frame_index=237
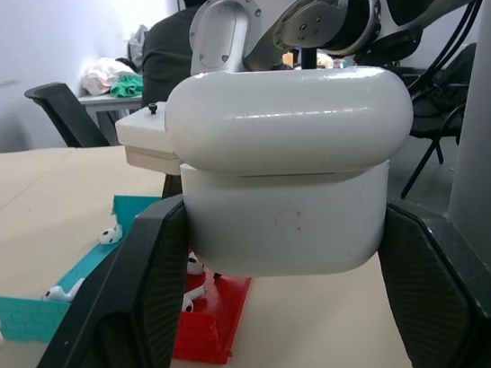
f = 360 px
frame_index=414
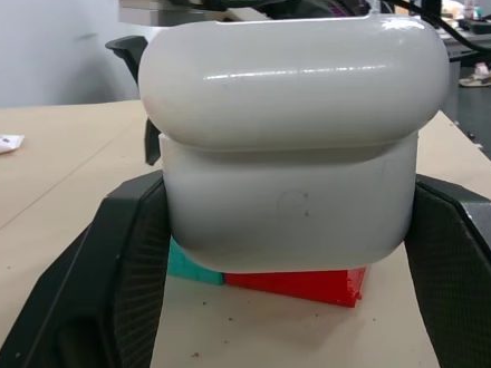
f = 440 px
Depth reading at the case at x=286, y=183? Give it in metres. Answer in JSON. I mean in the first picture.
{"value_m": 0.080}
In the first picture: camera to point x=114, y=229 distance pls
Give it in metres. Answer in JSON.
{"value_m": 0.365}
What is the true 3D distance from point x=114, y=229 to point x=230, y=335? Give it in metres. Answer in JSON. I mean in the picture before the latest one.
{"value_m": 0.194}
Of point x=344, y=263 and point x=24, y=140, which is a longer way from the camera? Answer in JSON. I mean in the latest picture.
{"value": "point x=24, y=140"}
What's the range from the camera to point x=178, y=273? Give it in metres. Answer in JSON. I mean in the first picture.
{"value_m": 0.083}
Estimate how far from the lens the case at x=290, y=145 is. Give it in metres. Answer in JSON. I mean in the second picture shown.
{"value_m": 0.076}
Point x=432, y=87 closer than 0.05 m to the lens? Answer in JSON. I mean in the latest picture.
{"value": false}
